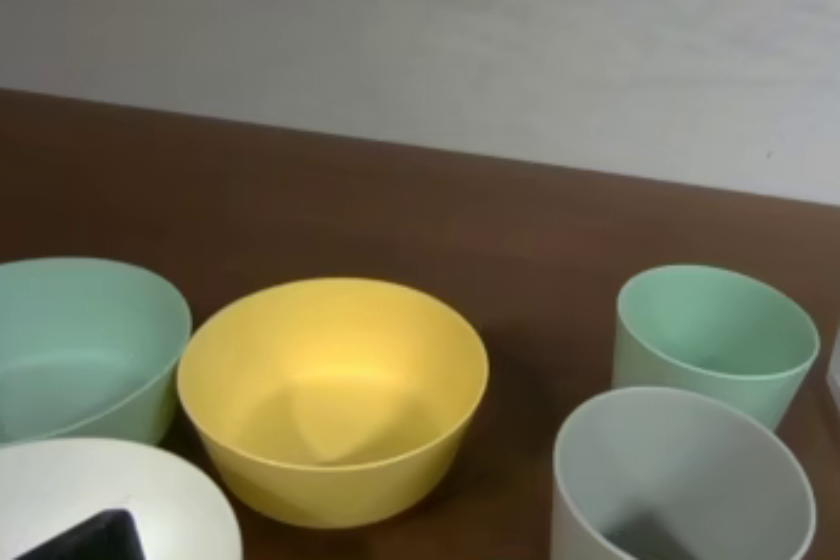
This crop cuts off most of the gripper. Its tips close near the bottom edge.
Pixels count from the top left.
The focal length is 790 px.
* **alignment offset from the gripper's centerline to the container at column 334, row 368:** left: 9.4 cm, then down: 13.2 cm
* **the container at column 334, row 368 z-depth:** 36.9 cm
